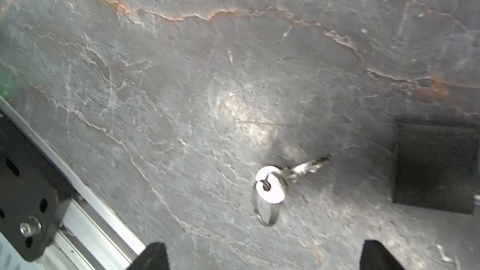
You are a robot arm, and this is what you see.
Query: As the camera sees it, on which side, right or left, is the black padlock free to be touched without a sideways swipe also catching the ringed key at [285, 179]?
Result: Right
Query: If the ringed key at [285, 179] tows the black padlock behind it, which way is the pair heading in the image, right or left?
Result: Left
